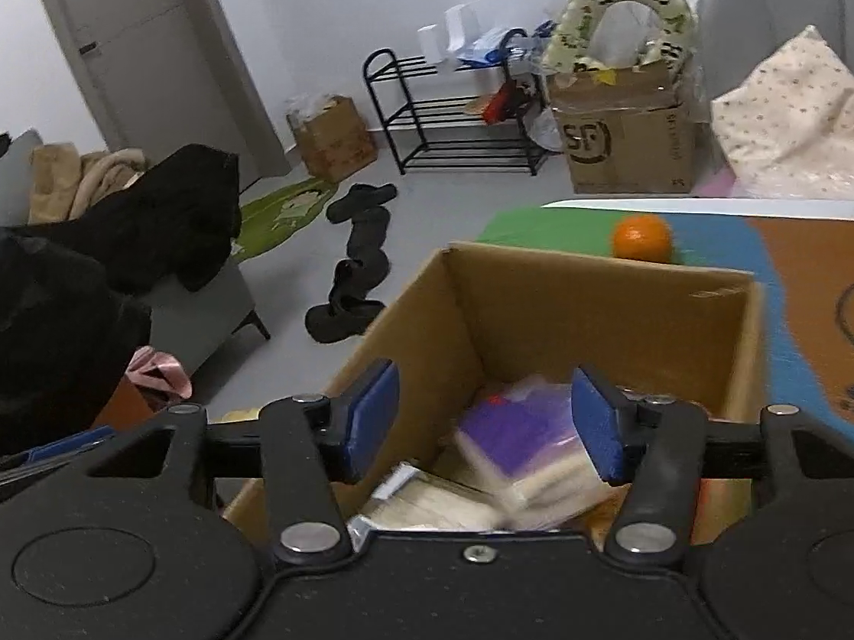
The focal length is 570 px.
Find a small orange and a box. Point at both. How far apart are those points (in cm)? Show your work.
Small orange: at (643, 238), depth ≈ 37.5 cm
Box: at (337, 144), depth ≈ 244.9 cm
Difference in the image plane ≈ 83.9 cm
Depth difference = 244.9 - 37.5 = 207.4 cm
Distance = sqrt(difference in the image plane^2 + depth difference^2) = sqrt(83.9^2 + 207.4^2) = 223.7 cm
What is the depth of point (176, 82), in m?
2.308
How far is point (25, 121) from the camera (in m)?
1.622
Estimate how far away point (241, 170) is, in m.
2.734
